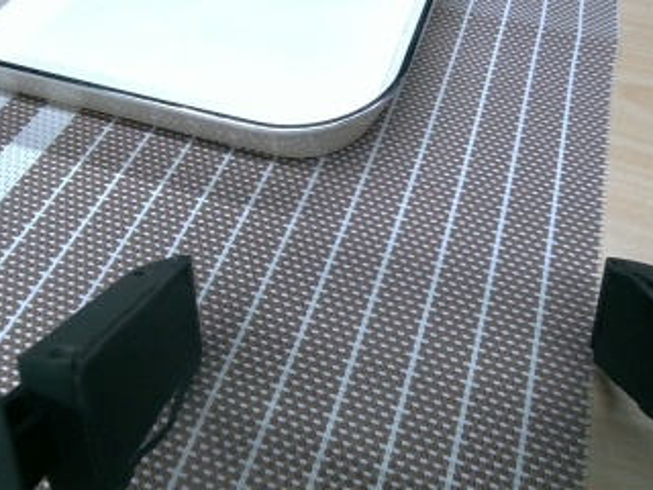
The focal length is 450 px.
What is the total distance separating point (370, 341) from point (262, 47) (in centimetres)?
10.2

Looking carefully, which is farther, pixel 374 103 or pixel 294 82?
pixel 294 82

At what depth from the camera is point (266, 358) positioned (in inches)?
3.88

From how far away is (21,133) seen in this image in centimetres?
13.4

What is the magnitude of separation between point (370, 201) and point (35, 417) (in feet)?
0.276

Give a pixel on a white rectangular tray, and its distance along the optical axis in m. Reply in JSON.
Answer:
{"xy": [201, 50], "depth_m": 0.146}

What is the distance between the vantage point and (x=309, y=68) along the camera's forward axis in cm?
14.0

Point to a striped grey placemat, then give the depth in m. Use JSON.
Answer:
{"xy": [384, 307], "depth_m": 0.103}

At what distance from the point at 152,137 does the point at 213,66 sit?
31 millimetres

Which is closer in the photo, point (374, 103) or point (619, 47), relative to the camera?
point (374, 103)

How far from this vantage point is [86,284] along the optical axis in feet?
0.359

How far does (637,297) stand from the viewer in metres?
0.071

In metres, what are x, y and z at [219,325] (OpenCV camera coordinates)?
(-0.024, 0.018, 0.103)

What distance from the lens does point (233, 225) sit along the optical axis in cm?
11.6

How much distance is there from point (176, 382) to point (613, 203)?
11.5 centimetres

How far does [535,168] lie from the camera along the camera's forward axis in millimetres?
120

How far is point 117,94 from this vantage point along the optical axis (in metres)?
0.115

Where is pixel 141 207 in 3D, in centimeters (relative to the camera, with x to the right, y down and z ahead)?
(-4.8, -1.0, 11.9)
